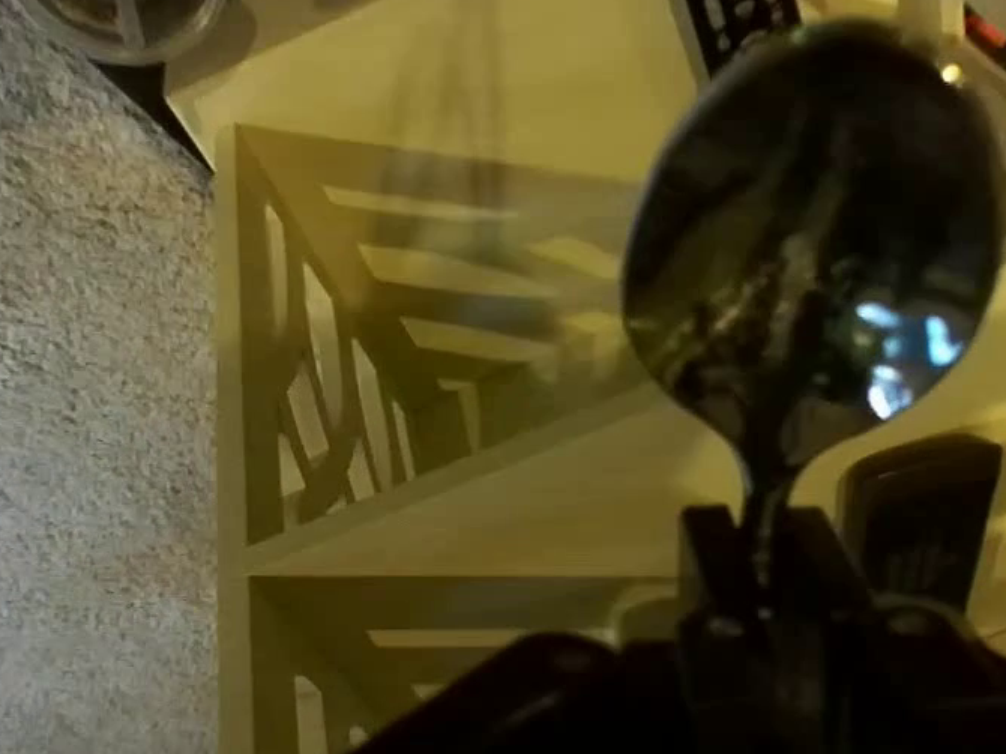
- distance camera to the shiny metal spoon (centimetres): 13.0
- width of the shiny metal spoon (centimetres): 4.9
